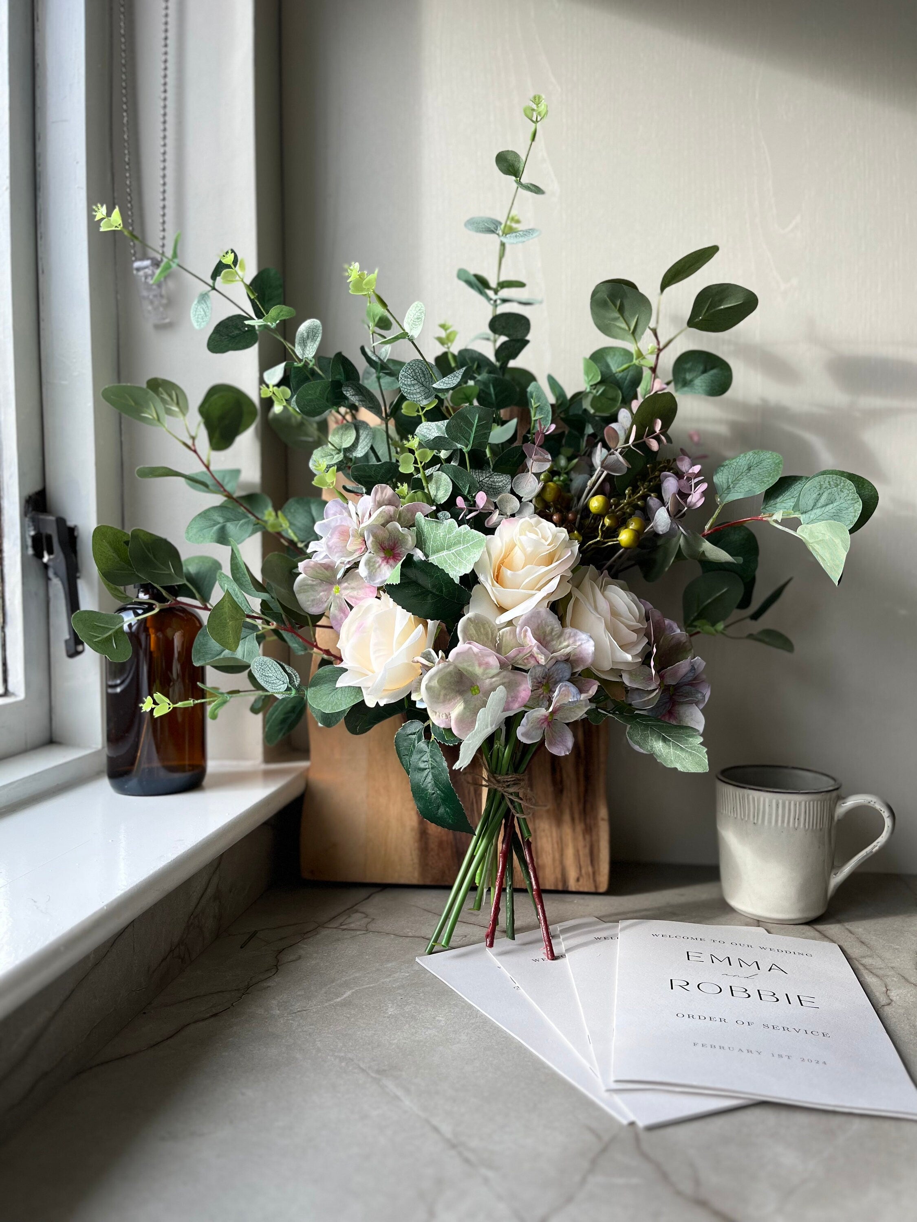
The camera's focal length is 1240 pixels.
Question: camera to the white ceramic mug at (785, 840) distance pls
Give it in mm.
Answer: 805 mm

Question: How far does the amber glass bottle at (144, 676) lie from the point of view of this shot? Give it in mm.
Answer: 839 mm

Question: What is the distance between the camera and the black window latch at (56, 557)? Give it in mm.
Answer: 877 mm

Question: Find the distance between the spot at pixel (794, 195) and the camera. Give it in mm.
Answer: 901 mm

